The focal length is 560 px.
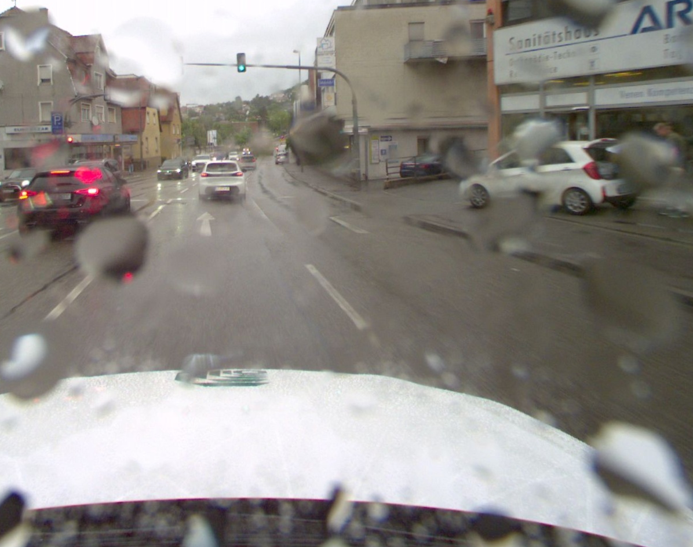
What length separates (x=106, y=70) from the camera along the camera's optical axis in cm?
4489

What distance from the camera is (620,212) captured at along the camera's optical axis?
1257 centimetres

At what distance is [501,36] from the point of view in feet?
51.8

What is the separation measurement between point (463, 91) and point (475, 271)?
31.2 m

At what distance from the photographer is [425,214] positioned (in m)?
13.7

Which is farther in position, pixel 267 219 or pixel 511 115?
pixel 511 115

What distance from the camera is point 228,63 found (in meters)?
27.5

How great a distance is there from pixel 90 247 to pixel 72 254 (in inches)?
45.5

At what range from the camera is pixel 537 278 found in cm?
750

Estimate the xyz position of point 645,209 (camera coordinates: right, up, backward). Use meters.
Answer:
(5.80, 1.42, -13.04)

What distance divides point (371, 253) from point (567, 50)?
913 centimetres

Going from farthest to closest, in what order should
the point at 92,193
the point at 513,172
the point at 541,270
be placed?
1. the point at 513,172
2. the point at 92,193
3. the point at 541,270

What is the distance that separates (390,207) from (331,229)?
464 centimetres

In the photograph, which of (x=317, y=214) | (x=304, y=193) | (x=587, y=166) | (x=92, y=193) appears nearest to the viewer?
(x=92, y=193)

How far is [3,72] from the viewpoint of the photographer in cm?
3691

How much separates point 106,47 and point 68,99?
8.78 meters

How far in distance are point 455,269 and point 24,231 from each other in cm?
765

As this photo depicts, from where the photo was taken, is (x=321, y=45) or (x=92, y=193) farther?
(x=321, y=45)

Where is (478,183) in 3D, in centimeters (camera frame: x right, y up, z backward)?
(306, 222, -1466)

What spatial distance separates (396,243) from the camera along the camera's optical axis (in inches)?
390

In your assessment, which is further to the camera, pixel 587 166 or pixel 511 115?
pixel 511 115

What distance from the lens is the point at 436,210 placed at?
14.4m

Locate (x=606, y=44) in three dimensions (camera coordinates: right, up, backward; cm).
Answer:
(586, 529, -1396)
